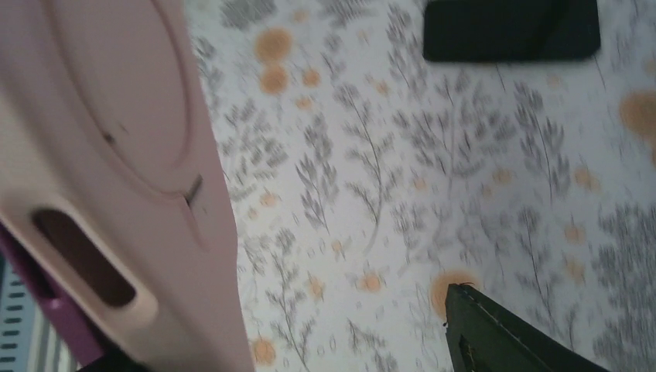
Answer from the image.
<question>Starting at the gripper's fingertips, how far do you go along each camera axis (x right, y forward, z up) to get to the phone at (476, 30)? Answer in cm as x, y, z.</question>
<answer>(13.4, 20.9, 18.0)</answer>
